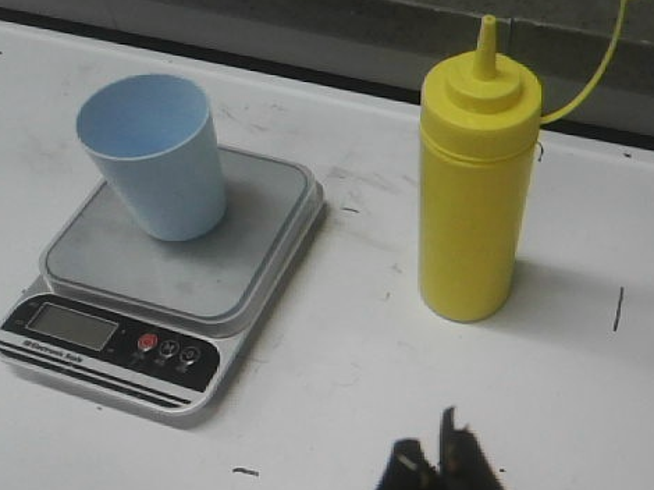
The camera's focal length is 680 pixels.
Prompt: On the screen, to get to the bottle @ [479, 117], which vertical direction does the scale @ [137, 322] need to take?
[A] up
[B] down
Response: [A] up

Prompt: Can you confirm whether the cup is wider than 20 cm?
[A] No
[B] Yes
Response: [A] No

Prompt: To land on the cup, should the scale @ [137, 322] move up or down on screen?
[A] down
[B] up
Response: [B] up

Prompt: State which way the bottle must move sideways for it to be horizontally centred in the photo.
[A] left
[B] right
Response: [A] left

